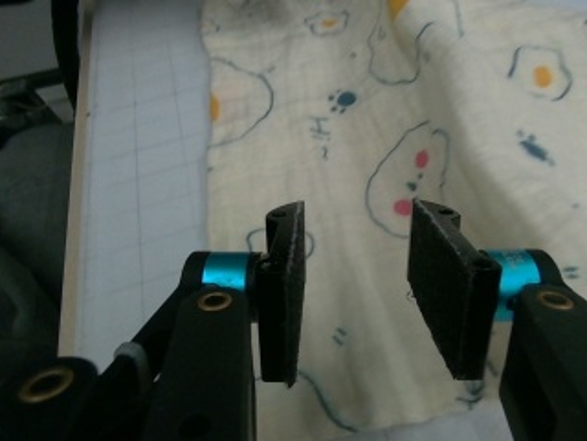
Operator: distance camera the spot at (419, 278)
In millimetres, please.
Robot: 95 millimetres
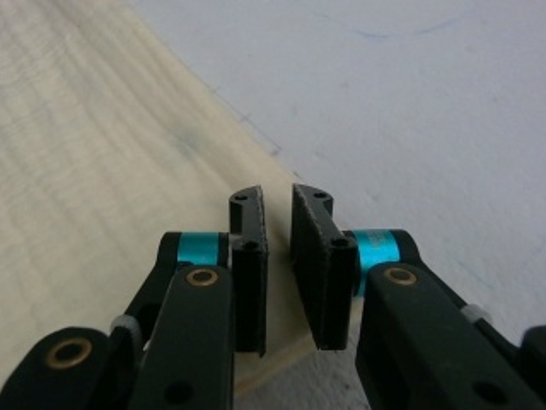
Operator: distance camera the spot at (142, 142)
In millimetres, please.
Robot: 137 millimetres
